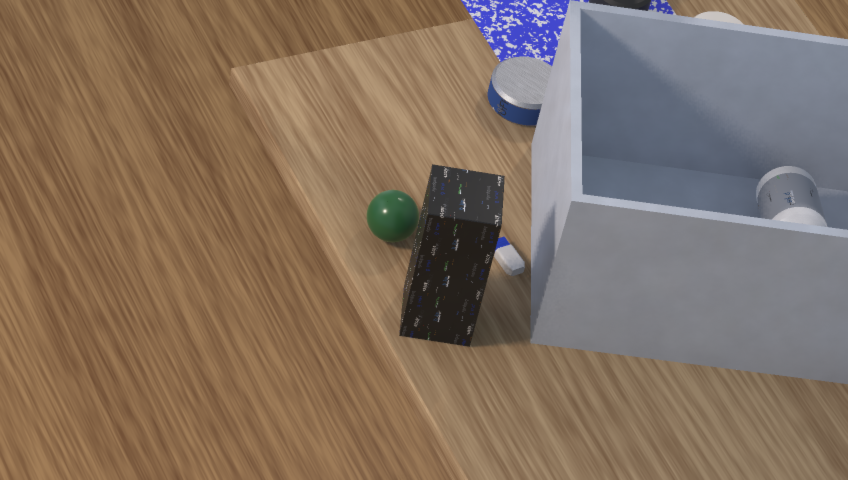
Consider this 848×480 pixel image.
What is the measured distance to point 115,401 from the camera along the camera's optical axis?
12.203ft

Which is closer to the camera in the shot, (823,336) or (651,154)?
(823,336)

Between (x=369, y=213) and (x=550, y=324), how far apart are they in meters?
0.233

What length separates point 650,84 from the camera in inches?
124.57

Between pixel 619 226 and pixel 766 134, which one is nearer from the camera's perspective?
pixel 619 226

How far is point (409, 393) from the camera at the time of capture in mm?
2991

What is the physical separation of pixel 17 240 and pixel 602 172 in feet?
3.254

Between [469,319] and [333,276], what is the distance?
94.8cm

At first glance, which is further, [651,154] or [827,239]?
[651,154]

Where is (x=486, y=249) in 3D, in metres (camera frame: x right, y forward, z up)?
(0.063, 2.918, -0.010)

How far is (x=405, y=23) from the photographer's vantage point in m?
4.298

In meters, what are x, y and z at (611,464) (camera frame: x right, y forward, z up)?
(0.192, 2.950, -0.230)

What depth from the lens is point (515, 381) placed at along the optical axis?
300.5cm

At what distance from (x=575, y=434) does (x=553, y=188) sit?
262 mm

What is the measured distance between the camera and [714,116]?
3.197m

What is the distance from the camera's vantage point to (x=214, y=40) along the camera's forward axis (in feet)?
13.802

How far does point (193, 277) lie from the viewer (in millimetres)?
3886
